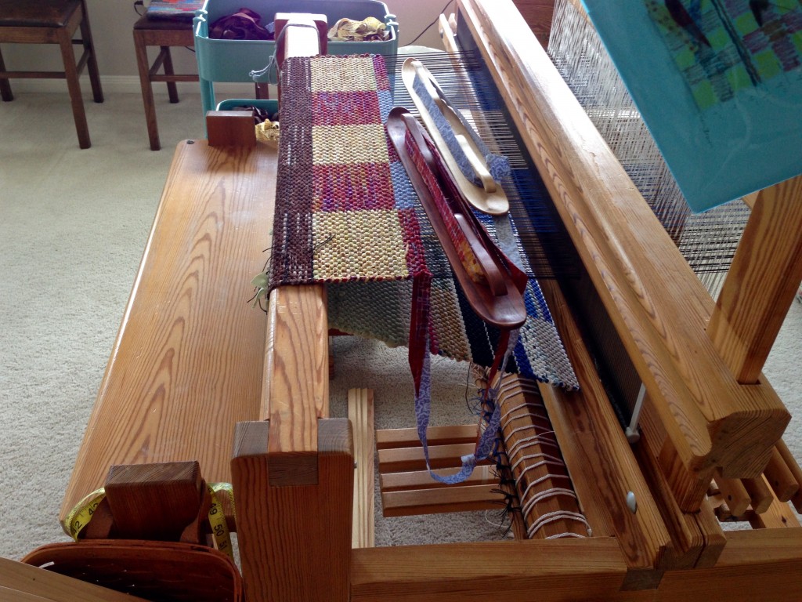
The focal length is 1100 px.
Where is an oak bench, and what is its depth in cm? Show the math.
Position in the image: (188, 324)
Endpoints: (63, 520), (242, 146)
Apparent span = √((242 - 63)² + (520 - 146)²) = 415 px
Physical span ≈ 77.0 cm
Distance = focal length × physical span / apparent span = 1100 × 77.0 / 415 = 204.1 cm
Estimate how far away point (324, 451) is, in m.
1.37
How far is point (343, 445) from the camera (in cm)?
137.2
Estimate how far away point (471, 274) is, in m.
1.54
